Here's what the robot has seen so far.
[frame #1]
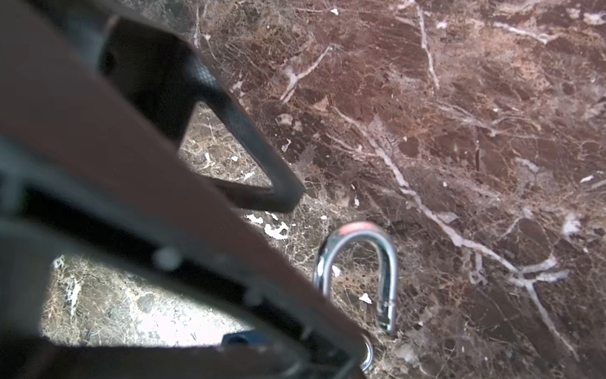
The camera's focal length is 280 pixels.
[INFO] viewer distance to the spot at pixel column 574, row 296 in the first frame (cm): 19.2
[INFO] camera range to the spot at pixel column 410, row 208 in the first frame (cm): 22.4
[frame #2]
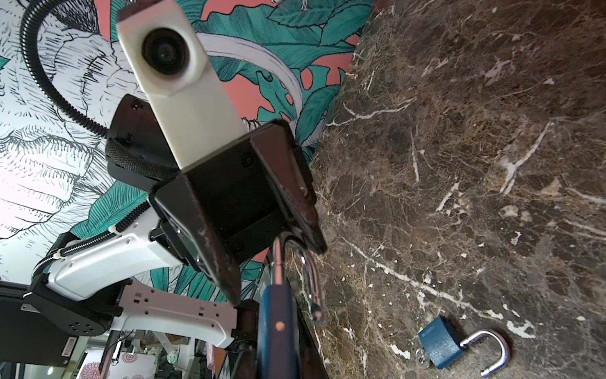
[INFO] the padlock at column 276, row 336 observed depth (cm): 8.3
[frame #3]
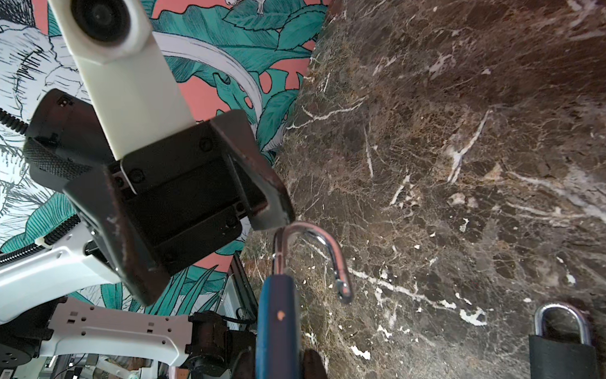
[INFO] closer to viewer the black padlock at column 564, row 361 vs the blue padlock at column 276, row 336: blue padlock
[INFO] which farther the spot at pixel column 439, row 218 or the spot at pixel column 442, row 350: spot at pixel column 439, row 218
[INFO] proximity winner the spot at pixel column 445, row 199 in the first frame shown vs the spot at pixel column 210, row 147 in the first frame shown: spot at pixel column 445, row 199 in the first frame shown
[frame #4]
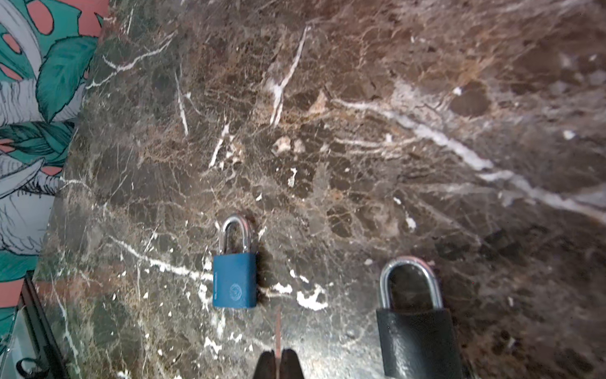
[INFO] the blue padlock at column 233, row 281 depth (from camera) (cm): 18.2
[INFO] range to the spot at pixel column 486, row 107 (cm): 14.1
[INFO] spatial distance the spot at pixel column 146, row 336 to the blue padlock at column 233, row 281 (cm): 14.2
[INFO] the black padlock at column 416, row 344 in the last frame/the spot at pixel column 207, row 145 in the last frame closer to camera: black padlock at column 416, row 344 in the last frame
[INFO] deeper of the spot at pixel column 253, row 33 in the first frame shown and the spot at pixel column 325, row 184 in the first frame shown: spot at pixel column 253, row 33 in the first frame shown
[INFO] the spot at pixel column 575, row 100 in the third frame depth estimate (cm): 23.5
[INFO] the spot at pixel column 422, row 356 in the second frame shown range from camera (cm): 31.4
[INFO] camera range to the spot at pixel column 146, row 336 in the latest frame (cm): 24.4
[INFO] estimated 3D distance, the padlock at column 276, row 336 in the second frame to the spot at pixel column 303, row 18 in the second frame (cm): 73.8
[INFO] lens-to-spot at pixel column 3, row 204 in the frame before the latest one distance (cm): 52.5
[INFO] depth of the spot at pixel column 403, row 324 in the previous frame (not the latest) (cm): 29.0
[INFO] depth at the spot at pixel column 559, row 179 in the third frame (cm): 22.6
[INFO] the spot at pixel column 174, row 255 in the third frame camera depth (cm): 15.1
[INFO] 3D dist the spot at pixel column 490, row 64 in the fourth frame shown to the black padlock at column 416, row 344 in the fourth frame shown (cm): 12.6
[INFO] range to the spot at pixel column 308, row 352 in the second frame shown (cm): 8.2
